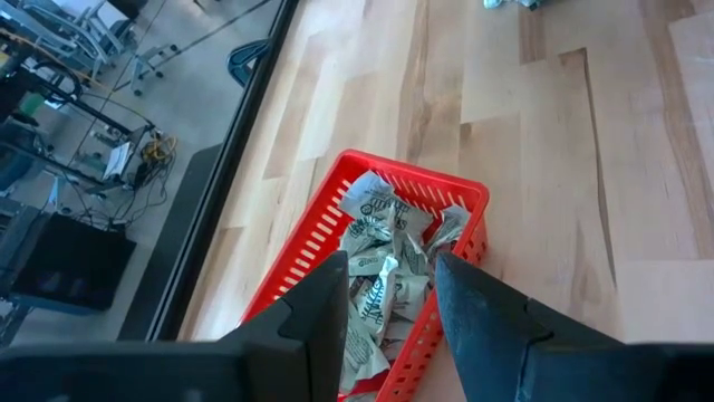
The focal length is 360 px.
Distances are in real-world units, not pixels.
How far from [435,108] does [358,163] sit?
0.098 metres

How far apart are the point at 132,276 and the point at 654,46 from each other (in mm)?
2559

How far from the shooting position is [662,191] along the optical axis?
0.186 meters

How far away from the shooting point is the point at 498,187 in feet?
0.779

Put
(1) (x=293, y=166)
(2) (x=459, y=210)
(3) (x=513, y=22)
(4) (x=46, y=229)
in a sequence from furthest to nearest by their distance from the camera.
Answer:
(4) (x=46, y=229), (1) (x=293, y=166), (3) (x=513, y=22), (2) (x=459, y=210)

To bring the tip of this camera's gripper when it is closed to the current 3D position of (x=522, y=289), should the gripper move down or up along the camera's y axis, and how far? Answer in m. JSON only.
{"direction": "down", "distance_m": 0.029}

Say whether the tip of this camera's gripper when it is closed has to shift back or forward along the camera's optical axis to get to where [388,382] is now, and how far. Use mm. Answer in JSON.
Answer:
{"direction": "forward", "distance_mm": 54}

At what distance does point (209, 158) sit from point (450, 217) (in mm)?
2358

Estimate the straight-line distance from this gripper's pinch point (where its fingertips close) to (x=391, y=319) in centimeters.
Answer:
10.6

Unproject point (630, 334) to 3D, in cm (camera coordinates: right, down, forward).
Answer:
(12.7, 6.1, 16.7)

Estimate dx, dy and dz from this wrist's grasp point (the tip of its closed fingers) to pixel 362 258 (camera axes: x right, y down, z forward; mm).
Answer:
(-9, 15, 115)

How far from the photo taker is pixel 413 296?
0.200m

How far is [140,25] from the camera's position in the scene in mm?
3962

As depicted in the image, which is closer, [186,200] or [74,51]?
[186,200]

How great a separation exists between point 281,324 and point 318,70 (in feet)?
1.331

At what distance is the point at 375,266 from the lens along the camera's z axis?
22.1cm

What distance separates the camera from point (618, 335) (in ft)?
0.557

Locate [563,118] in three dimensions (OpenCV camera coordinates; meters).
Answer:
(0.132, -0.055, 0.233)

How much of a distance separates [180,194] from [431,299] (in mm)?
2449

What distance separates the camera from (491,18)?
1.019 ft

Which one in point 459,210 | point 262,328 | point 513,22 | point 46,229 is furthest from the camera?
point 46,229

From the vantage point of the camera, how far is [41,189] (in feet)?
9.750

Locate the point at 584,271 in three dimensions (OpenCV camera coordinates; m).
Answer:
(0.118, 0.036, 0.189)

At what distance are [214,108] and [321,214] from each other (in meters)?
2.663

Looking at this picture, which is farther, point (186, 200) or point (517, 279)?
point (186, 200)

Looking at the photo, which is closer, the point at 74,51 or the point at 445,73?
the point at 445,73

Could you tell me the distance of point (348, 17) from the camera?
1.452 feet
